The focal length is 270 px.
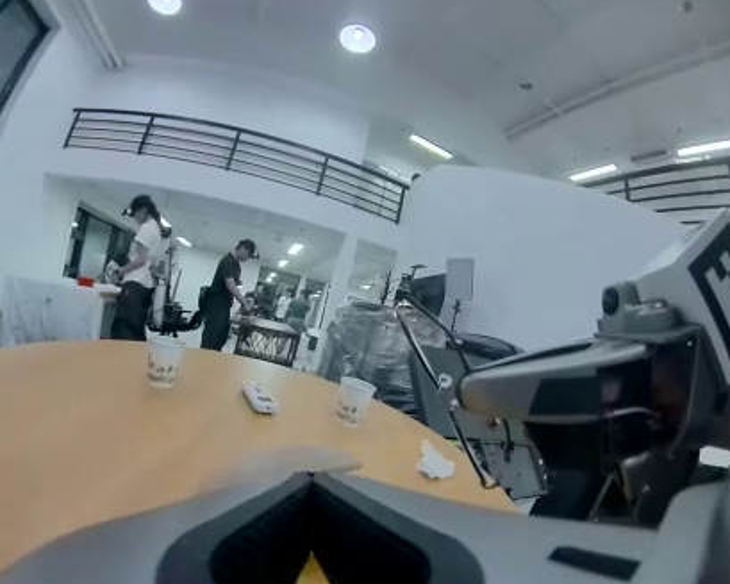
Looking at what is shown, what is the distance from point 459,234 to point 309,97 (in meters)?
3.35

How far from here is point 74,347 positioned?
0.38 metres

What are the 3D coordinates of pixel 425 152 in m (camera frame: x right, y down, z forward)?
(1.260, -2.764, 5.309)

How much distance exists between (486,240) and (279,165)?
306.4 centimetres

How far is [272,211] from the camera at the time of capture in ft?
12.54

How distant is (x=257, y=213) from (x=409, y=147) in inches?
127.02

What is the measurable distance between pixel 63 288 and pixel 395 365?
236.9 cm

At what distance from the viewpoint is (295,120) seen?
4015 mm

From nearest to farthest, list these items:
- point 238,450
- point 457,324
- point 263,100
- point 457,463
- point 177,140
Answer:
1. point 238,450
2. point 457,463
3. point 457,324
4. point 177,140
5. point 263,100

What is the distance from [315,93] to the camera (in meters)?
4.15

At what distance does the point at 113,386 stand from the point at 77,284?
2083 mm

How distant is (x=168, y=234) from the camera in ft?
5.89

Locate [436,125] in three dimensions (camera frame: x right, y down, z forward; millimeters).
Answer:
(1382, -3041, 4778)

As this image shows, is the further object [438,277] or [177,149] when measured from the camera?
[177,149]

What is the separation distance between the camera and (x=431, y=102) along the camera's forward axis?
14.352 ft

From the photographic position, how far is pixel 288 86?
393.1 centimetres

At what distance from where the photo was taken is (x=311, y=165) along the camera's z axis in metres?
4.10

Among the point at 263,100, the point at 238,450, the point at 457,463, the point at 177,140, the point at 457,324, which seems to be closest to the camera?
the point at 238,450

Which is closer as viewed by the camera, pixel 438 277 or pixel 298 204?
pixel 438 277

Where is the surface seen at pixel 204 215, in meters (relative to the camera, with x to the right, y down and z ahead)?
(-2.600, -1.376, 3.986)

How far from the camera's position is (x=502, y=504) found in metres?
0.34

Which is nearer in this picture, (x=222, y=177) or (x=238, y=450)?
(x=238, y=450)

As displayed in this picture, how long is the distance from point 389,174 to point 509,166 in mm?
2671
